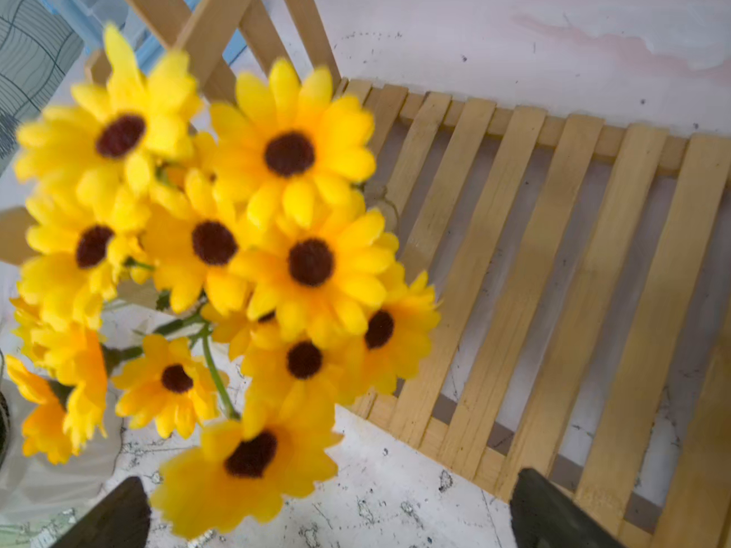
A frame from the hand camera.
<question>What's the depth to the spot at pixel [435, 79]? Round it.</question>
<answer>30 cm</answer>
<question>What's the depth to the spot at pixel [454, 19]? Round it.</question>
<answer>32 cm</answer>
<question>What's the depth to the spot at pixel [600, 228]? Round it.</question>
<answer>22 cm</answer>
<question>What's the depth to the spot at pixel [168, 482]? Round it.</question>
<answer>7 cm</answer>
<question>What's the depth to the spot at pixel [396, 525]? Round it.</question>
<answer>22 cm</answer>
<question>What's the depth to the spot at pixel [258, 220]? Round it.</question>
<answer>8 cm</answer>
